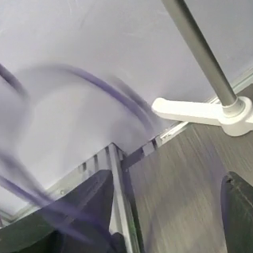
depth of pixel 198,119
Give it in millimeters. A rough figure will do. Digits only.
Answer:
558
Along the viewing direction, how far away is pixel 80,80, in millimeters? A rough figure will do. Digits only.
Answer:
608
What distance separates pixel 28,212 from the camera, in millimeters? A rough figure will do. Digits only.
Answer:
748
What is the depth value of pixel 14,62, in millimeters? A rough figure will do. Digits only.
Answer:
573
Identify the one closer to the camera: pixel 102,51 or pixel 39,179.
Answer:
pixel 102,51
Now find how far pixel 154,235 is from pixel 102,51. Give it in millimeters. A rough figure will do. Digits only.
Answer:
305
